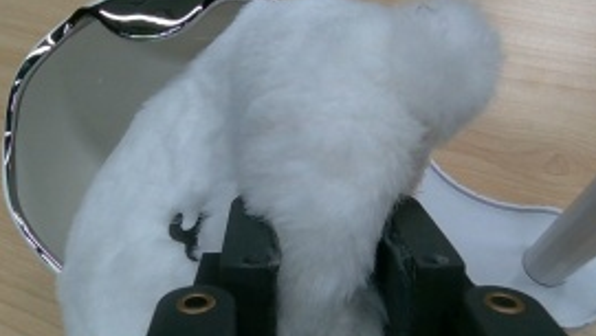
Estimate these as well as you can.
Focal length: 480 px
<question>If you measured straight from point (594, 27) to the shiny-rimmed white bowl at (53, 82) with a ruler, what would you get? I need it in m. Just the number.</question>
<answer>0.308</answer>
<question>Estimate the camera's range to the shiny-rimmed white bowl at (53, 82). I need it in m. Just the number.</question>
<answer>0.184</answer>
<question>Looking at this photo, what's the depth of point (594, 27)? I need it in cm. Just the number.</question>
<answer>30.7</answer>
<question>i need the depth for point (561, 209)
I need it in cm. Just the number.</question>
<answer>24.3</answer>
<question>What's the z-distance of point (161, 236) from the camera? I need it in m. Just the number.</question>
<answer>0.126</answer>
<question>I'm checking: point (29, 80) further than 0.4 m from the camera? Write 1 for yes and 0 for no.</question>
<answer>0</answer>
